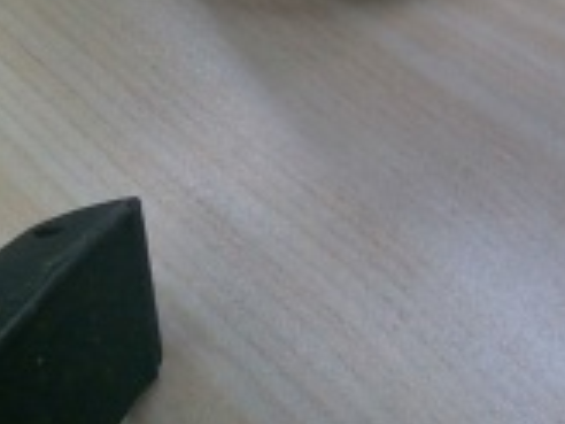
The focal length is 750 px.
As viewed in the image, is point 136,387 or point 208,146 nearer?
point 136,387

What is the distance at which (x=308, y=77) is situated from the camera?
5.90 inches

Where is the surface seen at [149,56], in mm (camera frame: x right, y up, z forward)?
(-26, 32, 162)

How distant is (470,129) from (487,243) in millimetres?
24

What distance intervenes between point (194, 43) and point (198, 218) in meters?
0.040

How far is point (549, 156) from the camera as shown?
13.6 centimetres

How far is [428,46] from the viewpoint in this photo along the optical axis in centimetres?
15.1

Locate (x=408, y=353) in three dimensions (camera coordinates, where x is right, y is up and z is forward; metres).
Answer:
(0.021, -0.024, 0.126)

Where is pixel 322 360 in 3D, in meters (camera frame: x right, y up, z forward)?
(0.007, -0.025, 0.128)

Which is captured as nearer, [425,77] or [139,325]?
[139,325]

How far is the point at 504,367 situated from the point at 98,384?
0.064m

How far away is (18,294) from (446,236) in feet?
0.250

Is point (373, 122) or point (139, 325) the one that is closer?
point (139, 325)

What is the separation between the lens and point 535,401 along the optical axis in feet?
0.387

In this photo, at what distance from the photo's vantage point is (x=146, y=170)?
15.1cm

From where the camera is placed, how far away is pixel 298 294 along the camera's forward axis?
13.4 cm

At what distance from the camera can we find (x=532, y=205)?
5.20 inches

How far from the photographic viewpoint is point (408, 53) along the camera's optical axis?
0.496 ft

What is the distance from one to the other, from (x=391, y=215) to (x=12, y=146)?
75 mm

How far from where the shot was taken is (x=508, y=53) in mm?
147

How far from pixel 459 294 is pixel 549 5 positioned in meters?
0.067
